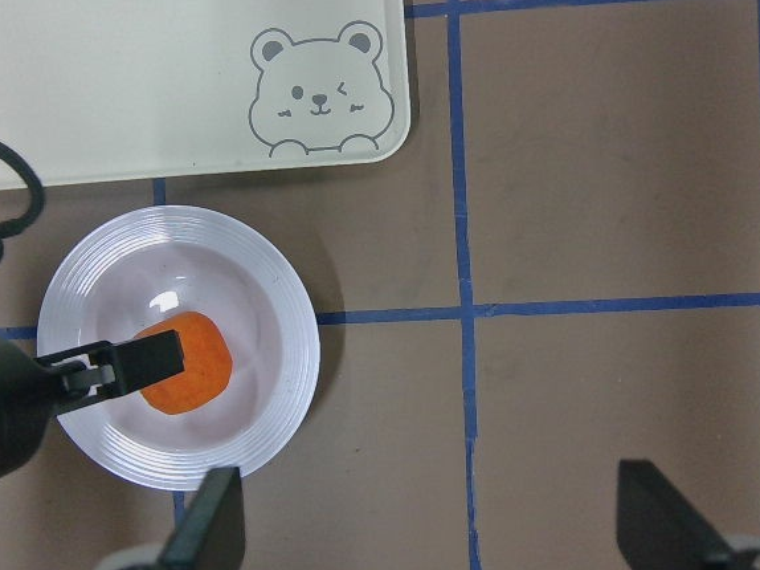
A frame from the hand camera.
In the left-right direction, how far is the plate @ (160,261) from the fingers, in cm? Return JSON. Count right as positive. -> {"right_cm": -18.7}
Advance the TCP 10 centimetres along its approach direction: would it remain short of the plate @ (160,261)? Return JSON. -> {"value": true}
